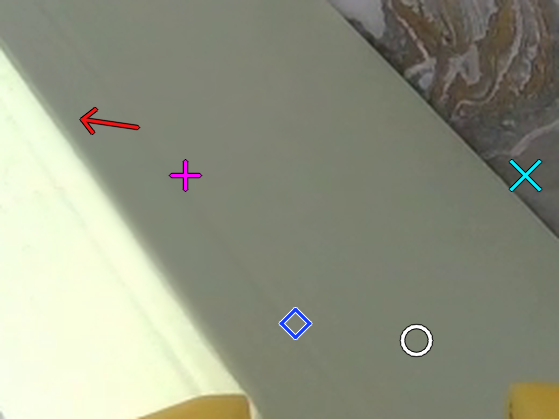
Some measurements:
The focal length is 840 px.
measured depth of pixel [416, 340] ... 12.8 centimetres.
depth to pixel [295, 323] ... 11.7 centimetres.
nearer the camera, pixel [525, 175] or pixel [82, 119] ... Pixel [82, 119].
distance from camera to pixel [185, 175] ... 12.8 centimetres.
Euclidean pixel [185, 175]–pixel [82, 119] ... 1.7 centimetres.
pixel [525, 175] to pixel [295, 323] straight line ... 8.6 centimetres.
